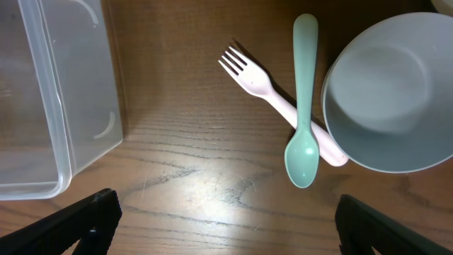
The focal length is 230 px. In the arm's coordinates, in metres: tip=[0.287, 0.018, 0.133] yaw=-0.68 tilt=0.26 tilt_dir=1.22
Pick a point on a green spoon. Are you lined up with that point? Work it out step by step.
Green spoon: pixel (302, 148)
Going straight down, the gripper lands at: (237, 134)
Gap right in the picture ≈ 0.066 m
Gap up in the picture ≈ -0.011 m
Picture right, in the arm's axes = (cos(yaw), sin(yaw)) = (cos(-0.68), sin(-0.68)) = (0.778, -0.629)
Picture up, in the arm's axes = (-sin(yaw), cos(yaw)) = (0.629, 0.778)
Move = gap right · picture right + gap up · picture up = 0.066 · (0.778, -0.629) + (-0.011) · (0.629, 0.778) = (0.044, -0.050) m
New position = tip + move = (0.287, 0.018) + (0.044, -0.050) = (0.331, -0.032) m
Distance to move = √(0.044² + (-0.050)²) = 0.067 m
Lined up (within 0.02 m)? 0.067 ≥ 0.02, so no
